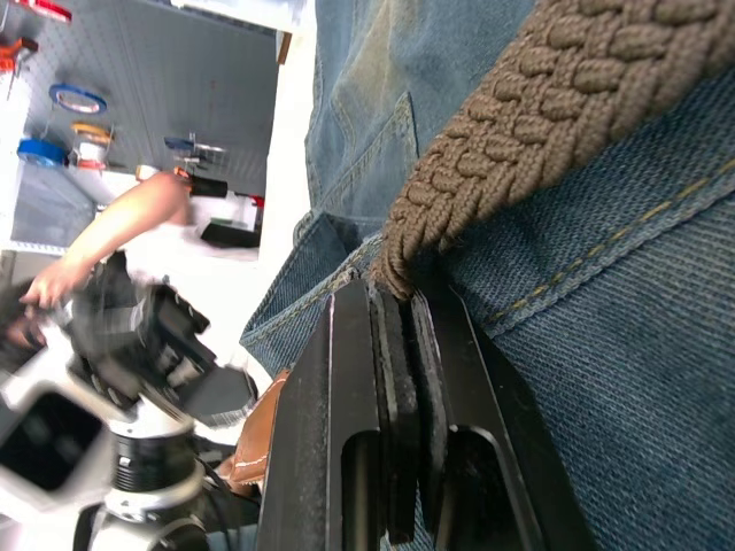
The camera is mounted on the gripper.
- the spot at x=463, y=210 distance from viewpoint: 7.1 cm
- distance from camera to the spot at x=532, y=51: 6.5 cm
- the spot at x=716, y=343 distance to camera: 6.2 cm
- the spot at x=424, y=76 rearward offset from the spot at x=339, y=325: 6.9 cm
